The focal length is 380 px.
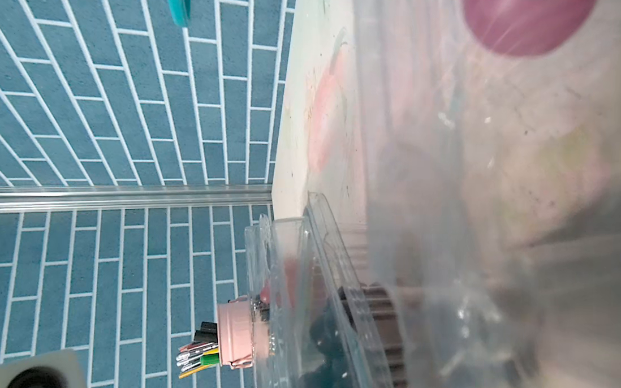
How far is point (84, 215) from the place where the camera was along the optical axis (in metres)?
0.853

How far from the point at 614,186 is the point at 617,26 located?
0.035 meters

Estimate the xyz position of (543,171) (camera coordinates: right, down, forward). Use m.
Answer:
(0.069, -0.006, 0.104)

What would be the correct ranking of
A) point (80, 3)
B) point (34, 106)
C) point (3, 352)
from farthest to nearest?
point (3, 352) > point (34, 106) > point (80, 3)

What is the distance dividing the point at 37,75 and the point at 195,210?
0.347 m

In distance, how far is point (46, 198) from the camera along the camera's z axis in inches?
33.16

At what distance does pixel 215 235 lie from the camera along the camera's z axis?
33.93 inches

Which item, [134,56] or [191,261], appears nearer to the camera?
[134,56]

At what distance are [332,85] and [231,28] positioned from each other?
11.30 inches

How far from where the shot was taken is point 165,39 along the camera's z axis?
0.580m

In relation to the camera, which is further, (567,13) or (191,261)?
(191,261)

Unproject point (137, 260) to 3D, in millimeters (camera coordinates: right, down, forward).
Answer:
(-332, 129, 818)

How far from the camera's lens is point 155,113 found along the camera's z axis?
2.292ft

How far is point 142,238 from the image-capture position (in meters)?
0.841

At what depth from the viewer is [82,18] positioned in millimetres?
550

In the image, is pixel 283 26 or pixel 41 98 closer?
pixel 283 26

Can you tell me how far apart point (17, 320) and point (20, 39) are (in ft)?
1.481

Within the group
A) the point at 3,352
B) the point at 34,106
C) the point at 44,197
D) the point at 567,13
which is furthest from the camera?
the point at 44,197

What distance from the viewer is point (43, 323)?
74.9cm

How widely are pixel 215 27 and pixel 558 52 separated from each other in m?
0.535

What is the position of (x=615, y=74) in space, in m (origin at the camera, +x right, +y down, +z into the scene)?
(0.073, -0.027, 0.084)

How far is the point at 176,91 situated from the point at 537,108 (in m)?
0.629

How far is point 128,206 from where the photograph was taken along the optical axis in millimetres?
869
